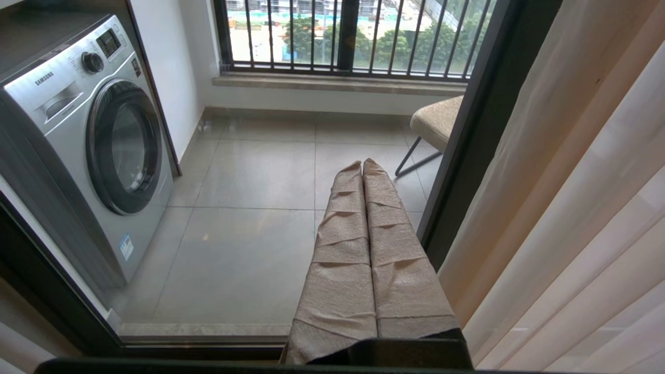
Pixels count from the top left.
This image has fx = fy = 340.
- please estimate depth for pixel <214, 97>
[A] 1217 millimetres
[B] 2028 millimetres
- [B] 2028 millimetres
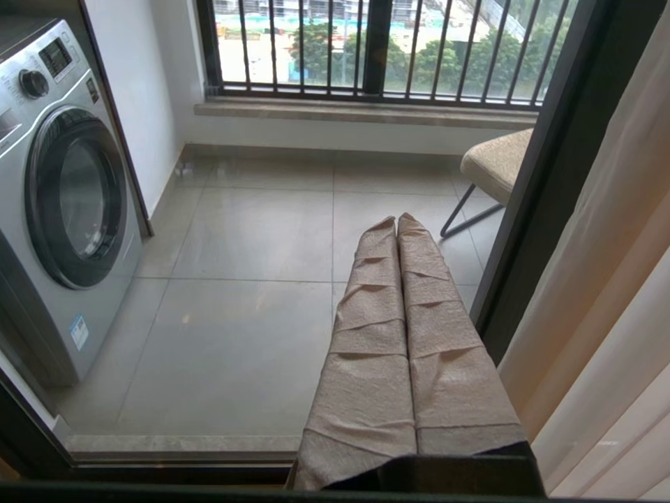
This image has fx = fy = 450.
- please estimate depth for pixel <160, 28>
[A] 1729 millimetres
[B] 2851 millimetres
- [A] 1729 millimetres
